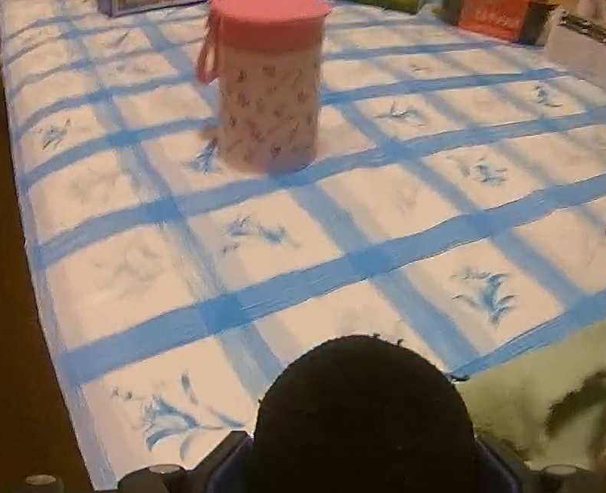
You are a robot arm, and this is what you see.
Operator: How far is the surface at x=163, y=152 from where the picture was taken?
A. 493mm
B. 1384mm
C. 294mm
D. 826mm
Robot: A
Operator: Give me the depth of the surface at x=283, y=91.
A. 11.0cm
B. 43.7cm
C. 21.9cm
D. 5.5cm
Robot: B
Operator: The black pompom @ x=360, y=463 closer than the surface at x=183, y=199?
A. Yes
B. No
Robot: A
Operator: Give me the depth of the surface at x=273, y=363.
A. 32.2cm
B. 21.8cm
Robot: A
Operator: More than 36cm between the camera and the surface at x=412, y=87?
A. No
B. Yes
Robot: B
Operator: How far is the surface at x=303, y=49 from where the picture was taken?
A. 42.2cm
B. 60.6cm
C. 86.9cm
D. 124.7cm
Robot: A
